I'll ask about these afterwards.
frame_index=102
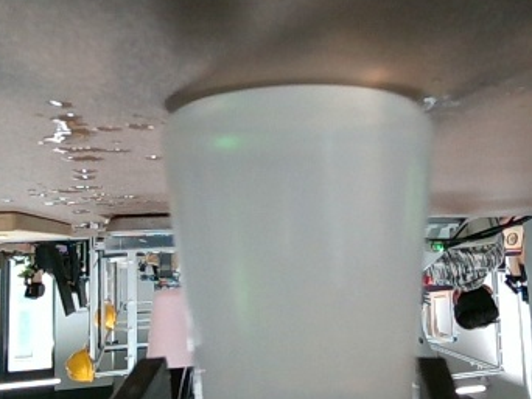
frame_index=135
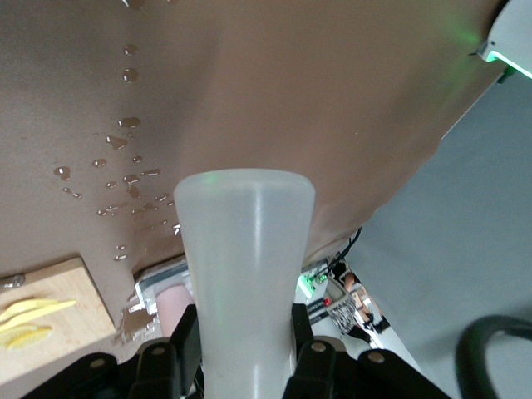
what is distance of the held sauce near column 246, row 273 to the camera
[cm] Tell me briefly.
Around 12.8 centimeters.
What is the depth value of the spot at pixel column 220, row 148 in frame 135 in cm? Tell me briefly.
Roughly 38.9 centimeters.
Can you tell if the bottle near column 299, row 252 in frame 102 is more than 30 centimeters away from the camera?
no
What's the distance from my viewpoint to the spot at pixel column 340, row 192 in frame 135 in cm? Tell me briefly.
73.7 centimeters from the camera.
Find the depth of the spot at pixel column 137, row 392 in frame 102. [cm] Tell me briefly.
14.4 centimeters.
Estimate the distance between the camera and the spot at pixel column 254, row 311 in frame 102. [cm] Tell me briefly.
Maybe 13.8 centimeters.
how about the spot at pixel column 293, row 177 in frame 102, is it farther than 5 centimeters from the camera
yes
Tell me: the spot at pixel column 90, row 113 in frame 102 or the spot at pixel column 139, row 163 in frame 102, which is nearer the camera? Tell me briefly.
The spot at pixel column 90, row 113 in frame 102.
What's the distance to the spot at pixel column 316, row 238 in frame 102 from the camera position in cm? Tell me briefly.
13.1 centimeters from the camera.
